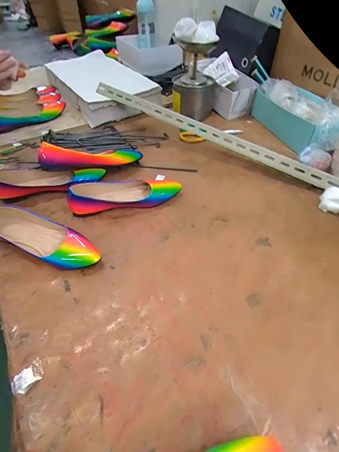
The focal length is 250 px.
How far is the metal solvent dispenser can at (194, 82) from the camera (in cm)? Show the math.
Opposite edges: (198, 43), (194, 119)
Actual size across the view ≈ 24.9 cm
Size in pixels = √((198 - 194)² + (119 - 43)²) = 76 px
Depth = focal length · actual size / size in pixels = 250 · 24.9 / 76 = 81.9 cm
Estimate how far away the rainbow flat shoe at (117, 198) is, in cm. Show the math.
Opposite edges: (67, 197), (179, 191)
Actual size across the view ≈ 26.2 cm
Size in pixels = √((179 - 67)² + (197 - 191)²) = 112 px
Depth = focal length · actual size / size in pixels = 250 · 26.2 / 112 = 58.5 cm
